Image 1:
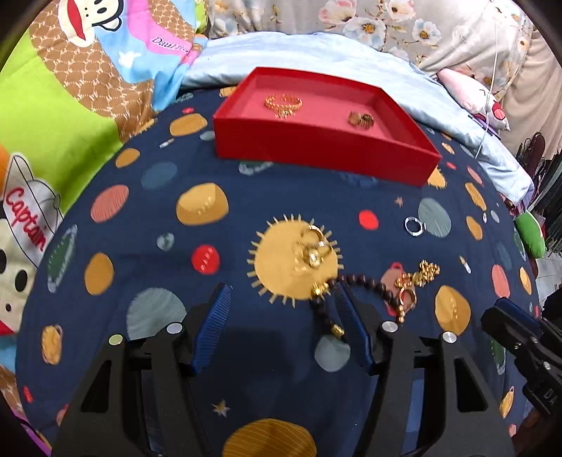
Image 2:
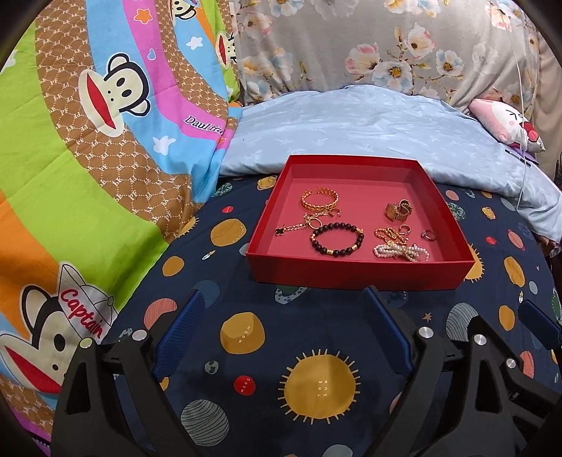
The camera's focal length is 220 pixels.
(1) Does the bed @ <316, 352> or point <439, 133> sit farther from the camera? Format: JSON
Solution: {"value": "point <439, 133>"}
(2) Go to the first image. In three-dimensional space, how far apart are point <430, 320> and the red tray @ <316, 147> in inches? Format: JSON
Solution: {"value_in": 7.2}
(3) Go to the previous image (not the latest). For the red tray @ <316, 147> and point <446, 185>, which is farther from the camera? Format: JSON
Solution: {"value": "point <446, 185>"}
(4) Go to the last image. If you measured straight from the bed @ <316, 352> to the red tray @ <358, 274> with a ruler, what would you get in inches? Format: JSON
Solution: {"value_in": 3.2}
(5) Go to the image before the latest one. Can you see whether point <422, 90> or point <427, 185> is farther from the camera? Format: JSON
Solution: {"value": "point <422, 90>"}
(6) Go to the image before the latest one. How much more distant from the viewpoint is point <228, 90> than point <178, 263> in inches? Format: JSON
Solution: {"value_in": 7.7}
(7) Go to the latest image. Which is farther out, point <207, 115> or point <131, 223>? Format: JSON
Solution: {"value": "point <207, 115>"}
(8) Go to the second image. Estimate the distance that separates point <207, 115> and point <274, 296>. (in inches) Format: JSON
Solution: {"value_in": 21.0}
